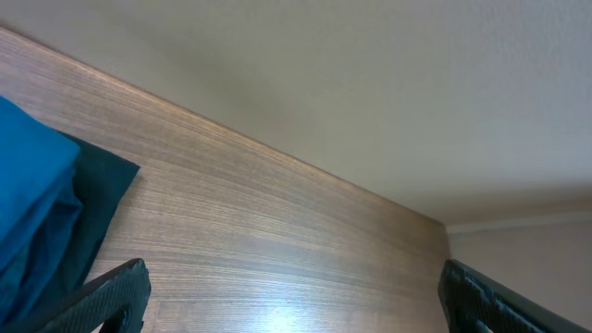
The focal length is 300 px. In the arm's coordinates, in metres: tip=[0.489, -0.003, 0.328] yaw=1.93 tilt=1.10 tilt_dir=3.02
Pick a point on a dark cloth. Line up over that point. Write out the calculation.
Dark cloth: pixel (102, 189)
Spot straight below the gripper: (85, 299)
Error right in the image ≈ -0.023 m (as if seen from straight overhead; perspective puts the point's pixel right of the landing spot)
Error up in the image ≈ 0.106 m
Image right, in the arm's axes = (cos(yaw), sin(yaw)) = (cos(1.93), sin(1.93)) = (-0.352, 0.936)
Image up, in the arm's axes = (-sin(yaw), cos(yaw)) = (-0.936, -0.352)
Move = error right × image right + error up × image up = -0.023 × (-0.352, 0.936) + 0.106 × (-0.936, -0.352) = (-0.091, -0.059) m
Goal = tip + move = (0.489, -0.003) + (-0.091, -0.059) = (0.398, -0.062) m
Length of the move = √((-0.091)² + (-0.059)²) = 0.108 m
Lined up before moving (within 0.02 m)? 0.108 ≥ 0.02, so no
